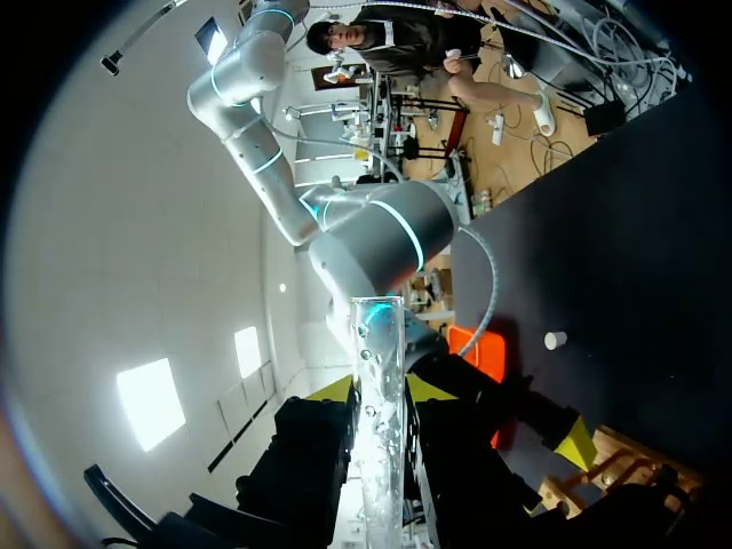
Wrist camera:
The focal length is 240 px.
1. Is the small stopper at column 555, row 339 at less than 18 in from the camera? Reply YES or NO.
YES
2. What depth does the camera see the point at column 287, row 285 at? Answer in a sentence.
Measured from the camera, the point at column 287, row 285 is 458.5 cm away.
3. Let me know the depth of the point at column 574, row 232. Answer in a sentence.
Measured from the camera, the point at column 574, row 232 is 21.4 cm away.
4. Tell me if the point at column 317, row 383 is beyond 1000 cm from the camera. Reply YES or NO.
NO
